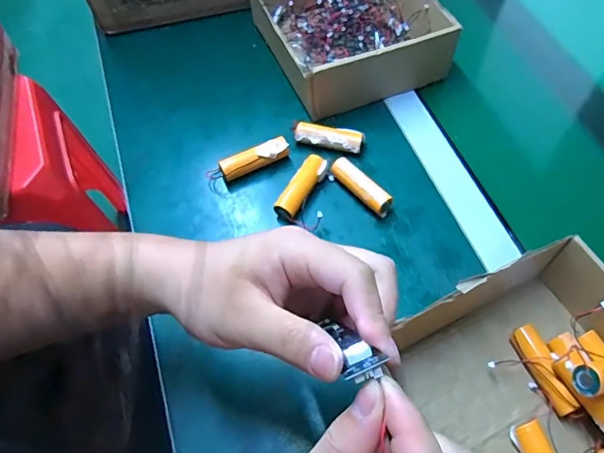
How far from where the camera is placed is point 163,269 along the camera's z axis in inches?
10.90

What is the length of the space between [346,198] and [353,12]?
274 millimetres

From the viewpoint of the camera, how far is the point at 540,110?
3.384ft

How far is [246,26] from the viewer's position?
61.6cm

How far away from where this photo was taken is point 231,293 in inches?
9.98

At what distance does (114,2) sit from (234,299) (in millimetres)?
490

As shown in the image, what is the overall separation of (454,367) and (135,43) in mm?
547

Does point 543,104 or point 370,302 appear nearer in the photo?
point 370,302

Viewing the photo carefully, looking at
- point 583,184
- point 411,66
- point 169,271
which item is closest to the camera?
point 169,271

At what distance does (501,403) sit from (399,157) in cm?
26.0

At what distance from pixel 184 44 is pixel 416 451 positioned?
57.8 centimetres

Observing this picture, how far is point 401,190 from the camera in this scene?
0.472 metres

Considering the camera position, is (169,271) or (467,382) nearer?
(169,271)

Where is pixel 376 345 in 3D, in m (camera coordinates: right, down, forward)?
(0.036, 0.057, 0.224)

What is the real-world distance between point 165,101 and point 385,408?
1.552 feet

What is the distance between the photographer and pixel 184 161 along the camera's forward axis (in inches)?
20.43

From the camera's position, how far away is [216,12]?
0.632 m

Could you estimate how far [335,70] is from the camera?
0.478 metres

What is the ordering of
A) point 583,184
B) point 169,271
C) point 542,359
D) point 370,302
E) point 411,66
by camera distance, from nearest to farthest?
point 370,302
point 169,271
point 542,359
point 411,66
point 583,184

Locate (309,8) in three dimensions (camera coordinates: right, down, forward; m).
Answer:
(0.012, -0.279, 0.596)

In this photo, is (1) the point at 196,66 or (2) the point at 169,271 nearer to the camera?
(2) the point at 169,271

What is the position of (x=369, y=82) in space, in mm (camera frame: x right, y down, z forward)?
(77, -161, 514)

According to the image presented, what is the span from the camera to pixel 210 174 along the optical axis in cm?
49.3
